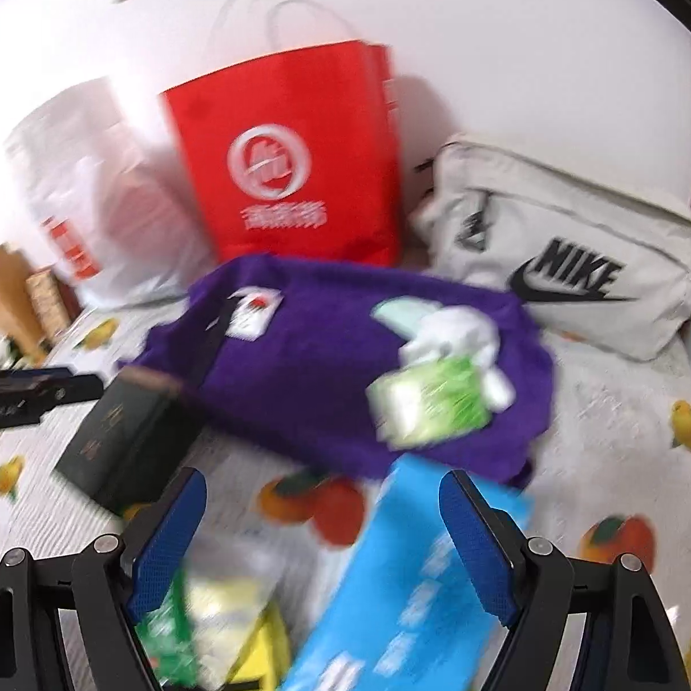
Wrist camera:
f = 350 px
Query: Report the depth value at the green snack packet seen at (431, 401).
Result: roughly 9.4 in
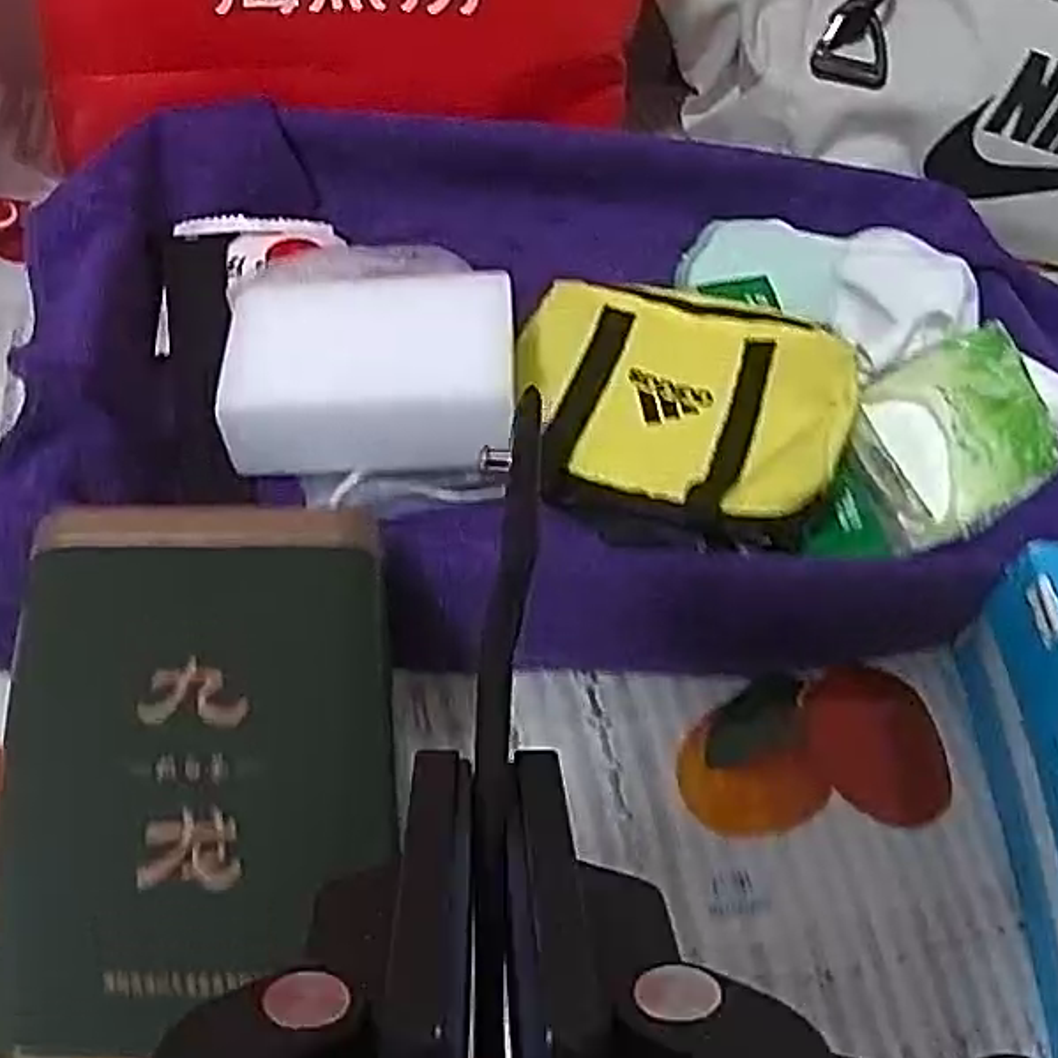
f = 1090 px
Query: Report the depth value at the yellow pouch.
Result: roughly 12.4 in
